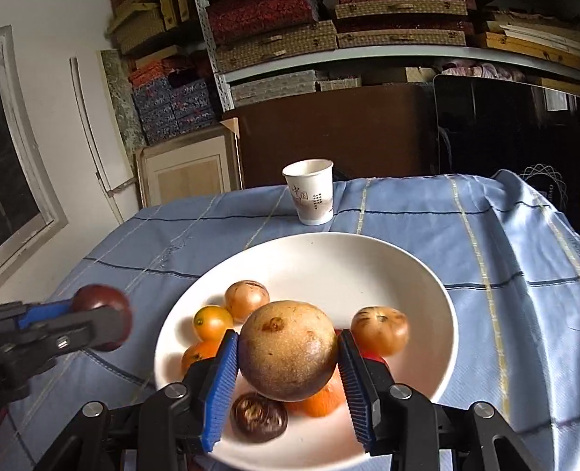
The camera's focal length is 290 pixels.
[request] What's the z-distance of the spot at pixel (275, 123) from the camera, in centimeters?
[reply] Maybe 121.3 cm.
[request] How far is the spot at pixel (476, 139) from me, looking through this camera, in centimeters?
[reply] Its depth is about 88.9 cm.
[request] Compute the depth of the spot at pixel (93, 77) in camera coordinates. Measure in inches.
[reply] I'd estimate 43.3 in.
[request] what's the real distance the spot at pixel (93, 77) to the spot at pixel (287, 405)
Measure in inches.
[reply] About 67.4 in apart.
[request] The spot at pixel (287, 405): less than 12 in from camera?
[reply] yep
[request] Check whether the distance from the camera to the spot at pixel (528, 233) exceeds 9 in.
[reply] yep
